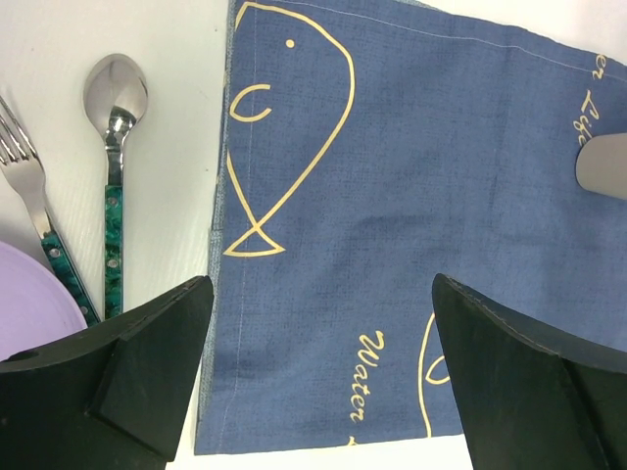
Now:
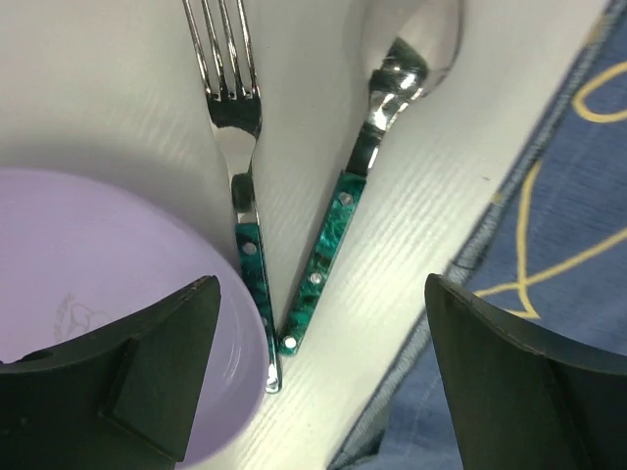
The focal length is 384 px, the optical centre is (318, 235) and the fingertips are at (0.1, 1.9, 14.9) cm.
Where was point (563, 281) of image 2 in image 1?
[281, 218]
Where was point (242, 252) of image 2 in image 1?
[50, 257]
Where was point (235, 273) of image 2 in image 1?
[50, 273]
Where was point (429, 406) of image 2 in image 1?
[246, 347]
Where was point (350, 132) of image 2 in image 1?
[103, 163]
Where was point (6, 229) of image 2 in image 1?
out of view
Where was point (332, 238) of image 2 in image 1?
[113, 231]
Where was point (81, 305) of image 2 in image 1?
out of view
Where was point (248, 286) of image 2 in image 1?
[62, 282]
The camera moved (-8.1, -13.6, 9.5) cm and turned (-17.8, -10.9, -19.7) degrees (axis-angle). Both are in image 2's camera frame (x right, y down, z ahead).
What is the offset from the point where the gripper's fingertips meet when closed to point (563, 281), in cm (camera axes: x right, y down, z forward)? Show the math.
In image 1: (281, 218)
Lens distortion: small
With the camera's turn undone = (281, 218) rotated by (17.8, 10.9, 19.7) degrees = (383, 95)
Parallax in y = 95 - 281 = -186 px
Pixels from centre = 95 - 235 = -140 px
Depth = (focal length × move down - pixels from centre × move ahead) / parallax = (384 × (-13.6) - (-140) × 9.5) / (-186) = (-5222.4 - (-1330)) / (-186) = -3892.4 / (-186) = 20.9 cm
Right of the camera ≈ 13.5 cm
Down from the camera ≈ 2.5 cm
Offset = (right, down, depth) - fingertips = (13.5, 2.5, 20.9) - (0.1, 1.9, 14.9) = (13.4, 0.6, 6.0) cm
Between the fingers? no
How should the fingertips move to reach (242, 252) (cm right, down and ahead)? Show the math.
In image 1: (50, 257)
Lens distortion: small
With the camera's turn undone = (50, 257) rotated by (17.8, 10.9, 19.7) degrees = (161, 64)
Parallax in y = 64 - 252 = -188 px
Pixels from centre = 64 - 235 = -171 px
Depth = (focal length × move down - pixels from centre × move ahead) / parallax = (384 × (-13.6) - (-171) × 9.5) / (-188) = (-5222.4 - (-1624.5)) / (-188) = -3597.9 / (-188) = 19.1 cm
Right of the camera = (x - centre x) × depth / focal length = (242 - 318) × 19.1 / 384 = -3.8 cm
Down from the camera = (y - centre y) × depth / focal length = (252 - 235) × 19.1 / 384 = 0.8 cm
Offset = (right, down, depth) - fingertips = (-3.8, 0.8, 19.1) - (0.1, 1.9, 14.9) = (-3.9, -1.1, 4.2) cm
Between the fingers? no
